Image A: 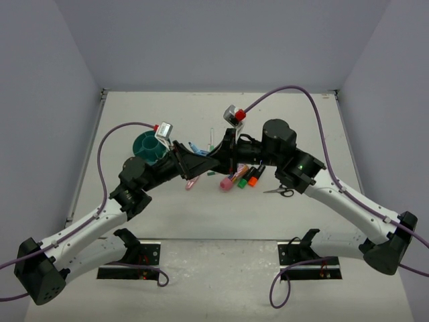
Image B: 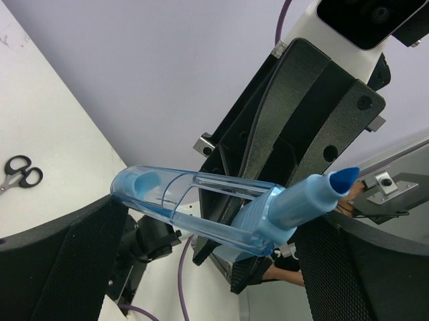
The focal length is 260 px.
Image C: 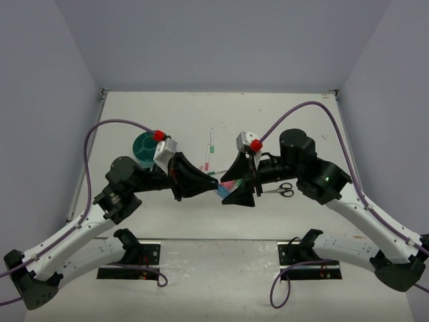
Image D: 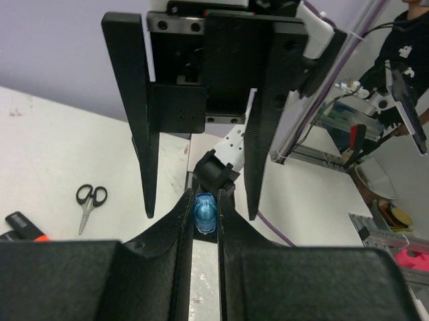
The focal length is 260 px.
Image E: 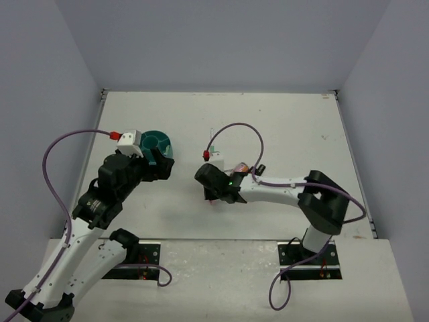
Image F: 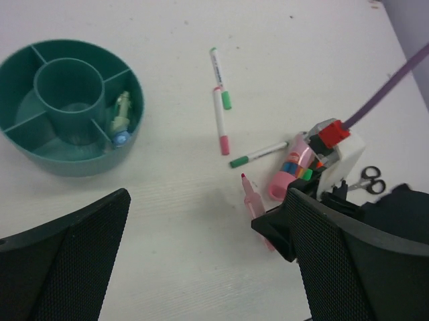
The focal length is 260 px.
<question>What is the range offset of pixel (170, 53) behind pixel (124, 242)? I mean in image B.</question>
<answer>0.158 m</answer>
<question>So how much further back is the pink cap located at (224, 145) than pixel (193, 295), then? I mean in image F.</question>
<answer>0.076 m</answer>
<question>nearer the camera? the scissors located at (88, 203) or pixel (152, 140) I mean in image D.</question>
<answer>Pixel (152, 140)</answer>
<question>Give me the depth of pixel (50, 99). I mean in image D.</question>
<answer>0.756 m</answer>
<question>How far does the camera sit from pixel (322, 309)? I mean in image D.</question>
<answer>0.029 m</answer>
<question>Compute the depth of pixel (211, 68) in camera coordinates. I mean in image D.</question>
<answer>0.162 m</answer>
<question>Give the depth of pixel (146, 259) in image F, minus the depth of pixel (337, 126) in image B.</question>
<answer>0.210 m</answer>
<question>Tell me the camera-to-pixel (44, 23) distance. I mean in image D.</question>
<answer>0.634 m</answer>
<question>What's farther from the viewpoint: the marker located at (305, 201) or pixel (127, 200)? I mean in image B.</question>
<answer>Pixel (127, 200)</answer>
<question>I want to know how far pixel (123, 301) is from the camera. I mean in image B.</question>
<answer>0.507 m</answer>
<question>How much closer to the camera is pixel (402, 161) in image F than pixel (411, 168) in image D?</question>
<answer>1.460 m</answer>
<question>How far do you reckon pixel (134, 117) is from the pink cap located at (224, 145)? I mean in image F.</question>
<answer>0.151 m</answer>
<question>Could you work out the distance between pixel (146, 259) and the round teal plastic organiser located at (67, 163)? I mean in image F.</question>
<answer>0.161 m</answer>
